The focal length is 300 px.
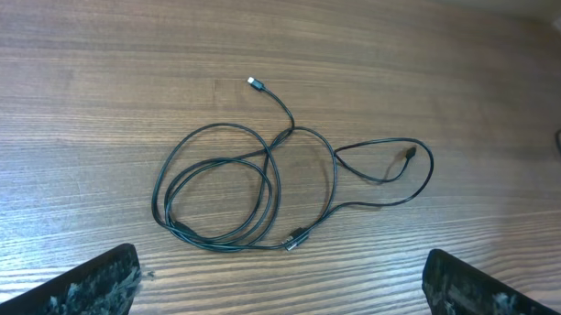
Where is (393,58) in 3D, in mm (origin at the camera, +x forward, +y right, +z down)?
(529, 204, -179)

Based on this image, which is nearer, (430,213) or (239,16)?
(430,213)

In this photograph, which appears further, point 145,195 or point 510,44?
point 510,44

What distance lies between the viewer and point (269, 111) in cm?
39.8

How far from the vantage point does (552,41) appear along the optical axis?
2.472 ft

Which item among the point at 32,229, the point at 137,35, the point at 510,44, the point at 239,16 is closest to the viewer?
the point at 32,229

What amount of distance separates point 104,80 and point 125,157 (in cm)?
10.8

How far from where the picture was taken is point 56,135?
1.011 ft

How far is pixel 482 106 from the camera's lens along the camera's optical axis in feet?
1.770

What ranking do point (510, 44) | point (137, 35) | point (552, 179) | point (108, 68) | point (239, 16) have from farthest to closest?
point (510, 44) → point (552, 179) → point (239, 16) → point (137, 35) → point (108, 68)

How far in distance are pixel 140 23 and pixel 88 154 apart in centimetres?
20.5

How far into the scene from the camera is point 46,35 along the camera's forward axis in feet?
1.174

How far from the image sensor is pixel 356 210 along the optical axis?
0.366 metres

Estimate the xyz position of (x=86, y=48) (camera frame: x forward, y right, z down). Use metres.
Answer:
(0.365, -0.238, -0.134)

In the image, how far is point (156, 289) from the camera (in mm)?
271

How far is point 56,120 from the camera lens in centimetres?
31.5

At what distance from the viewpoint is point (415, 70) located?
53.2cm

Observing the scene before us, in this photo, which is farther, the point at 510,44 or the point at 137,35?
the point at 510,44

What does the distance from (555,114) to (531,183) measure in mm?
233

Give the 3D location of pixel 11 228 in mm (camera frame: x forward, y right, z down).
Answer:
(262, -235, 62)

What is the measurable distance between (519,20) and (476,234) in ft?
2.245

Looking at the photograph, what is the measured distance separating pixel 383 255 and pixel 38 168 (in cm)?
37.7

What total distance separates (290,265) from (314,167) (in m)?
0.125
